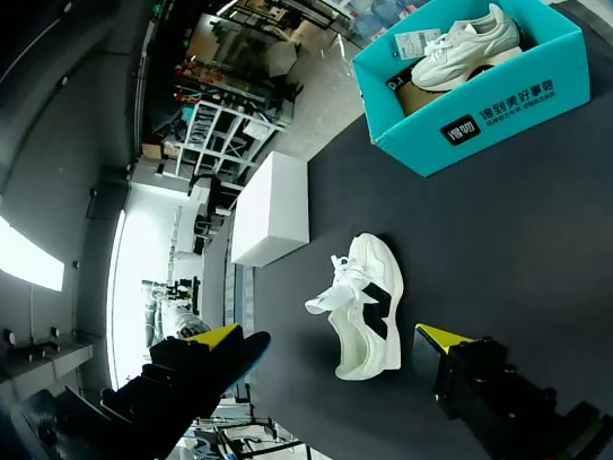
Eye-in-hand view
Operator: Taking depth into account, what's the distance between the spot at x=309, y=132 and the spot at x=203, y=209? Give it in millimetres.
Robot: 2175 millimetres or so.
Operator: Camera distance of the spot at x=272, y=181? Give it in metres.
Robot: About 0.720 metres from the camera.
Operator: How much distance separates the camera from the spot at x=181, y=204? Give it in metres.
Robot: Somewhere near 4.238 metres.
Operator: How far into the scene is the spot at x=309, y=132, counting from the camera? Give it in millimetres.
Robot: Somewhere near 2655 millimetres.
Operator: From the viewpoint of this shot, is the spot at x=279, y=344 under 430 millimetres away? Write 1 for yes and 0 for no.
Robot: 0
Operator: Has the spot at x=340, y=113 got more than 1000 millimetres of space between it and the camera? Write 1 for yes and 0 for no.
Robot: 1
